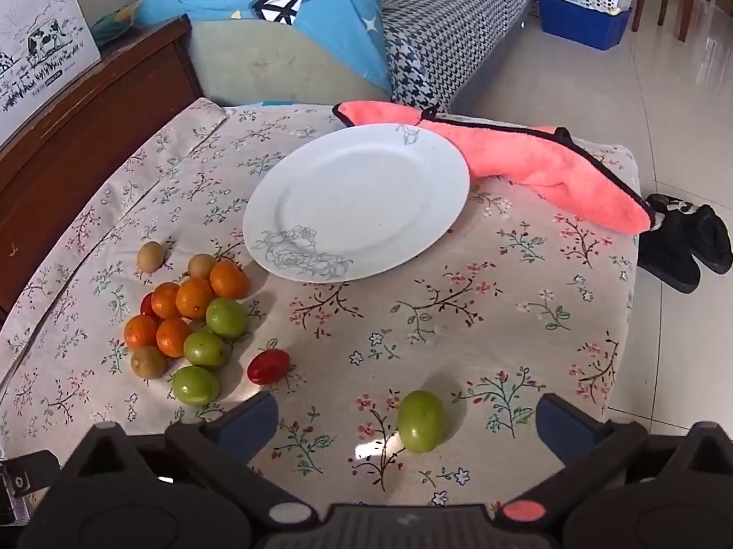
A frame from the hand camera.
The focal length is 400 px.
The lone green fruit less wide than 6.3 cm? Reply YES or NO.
YES
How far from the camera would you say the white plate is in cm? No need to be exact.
about 38 cm
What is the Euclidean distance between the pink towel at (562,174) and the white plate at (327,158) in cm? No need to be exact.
about 23 cm
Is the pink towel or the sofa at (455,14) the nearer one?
the pink towel
